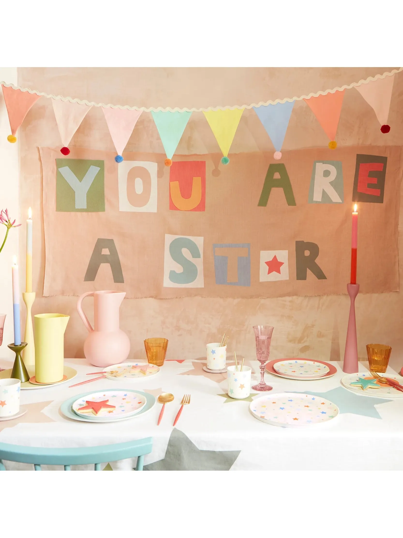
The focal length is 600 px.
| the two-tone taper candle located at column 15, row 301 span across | 0.02 metres |
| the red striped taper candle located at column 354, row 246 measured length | 0.27 metres |
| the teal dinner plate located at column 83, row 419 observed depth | 1.57 metres |
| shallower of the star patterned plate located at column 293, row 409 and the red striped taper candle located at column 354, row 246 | the star patterned plate |
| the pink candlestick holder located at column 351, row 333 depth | 2.00 metres |
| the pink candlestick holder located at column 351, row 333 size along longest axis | 0.29 metres |
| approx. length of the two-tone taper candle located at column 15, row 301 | 0.28 metres |
